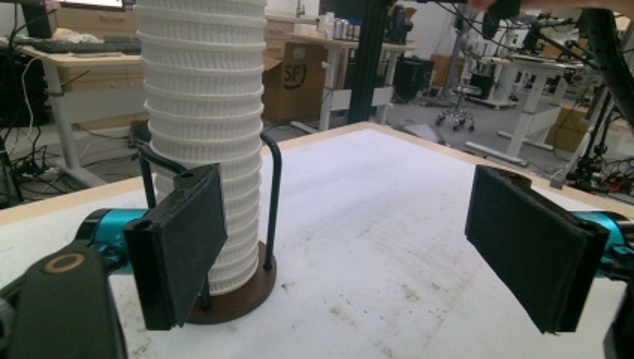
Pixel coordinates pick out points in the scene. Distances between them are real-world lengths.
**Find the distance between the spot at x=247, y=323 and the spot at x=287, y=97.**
Roughly 250.2 cm.

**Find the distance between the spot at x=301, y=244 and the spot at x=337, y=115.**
Roughly 254.8 cm.

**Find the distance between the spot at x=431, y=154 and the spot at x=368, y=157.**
Roughly 14.4 cm.

